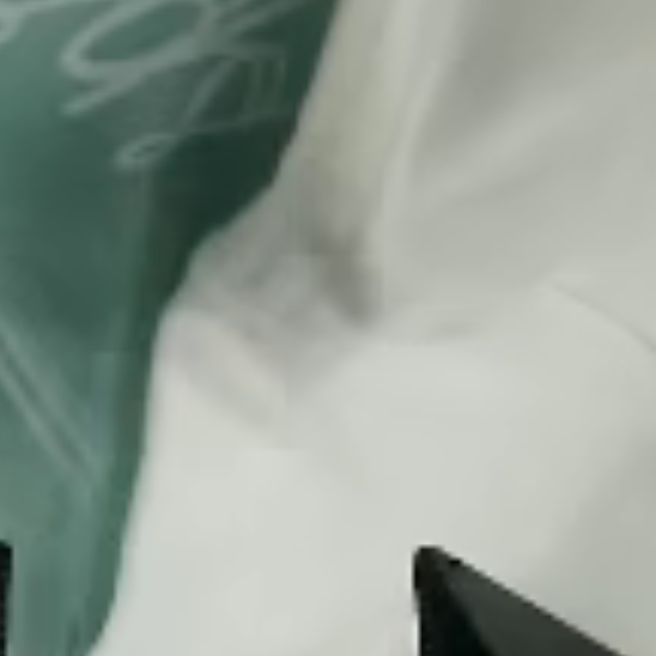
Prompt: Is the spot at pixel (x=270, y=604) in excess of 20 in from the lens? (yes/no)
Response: No.

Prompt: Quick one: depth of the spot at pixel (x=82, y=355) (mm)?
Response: Approx. 179 mm.

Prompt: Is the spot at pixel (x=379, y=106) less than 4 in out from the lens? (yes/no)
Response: No.

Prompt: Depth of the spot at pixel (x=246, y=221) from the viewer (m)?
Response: Approx. 0.181 m.

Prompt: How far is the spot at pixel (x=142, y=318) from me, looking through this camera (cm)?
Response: Approx. 18.1 cm.

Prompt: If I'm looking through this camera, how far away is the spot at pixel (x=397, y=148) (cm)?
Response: Approx. 18.7 cm.

